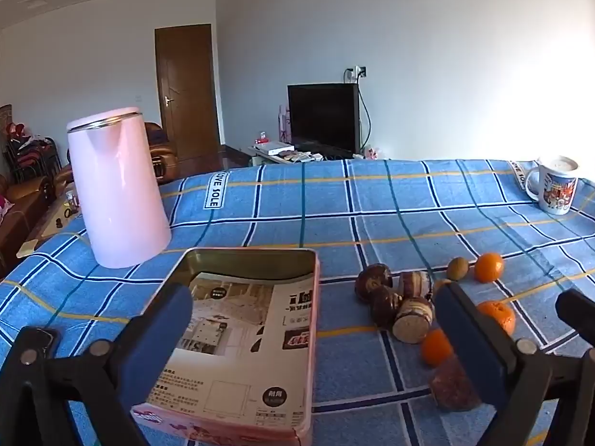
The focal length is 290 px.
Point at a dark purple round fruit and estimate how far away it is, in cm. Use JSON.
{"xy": [374, 276], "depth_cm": 28.7}
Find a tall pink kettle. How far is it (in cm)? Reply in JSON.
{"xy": [122, 207], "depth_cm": 33.4}
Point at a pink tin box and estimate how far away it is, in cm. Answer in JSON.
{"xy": [233, 384], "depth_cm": 19.6}
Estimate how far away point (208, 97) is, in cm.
410.6
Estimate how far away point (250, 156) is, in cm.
368.5
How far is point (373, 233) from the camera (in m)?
0.42
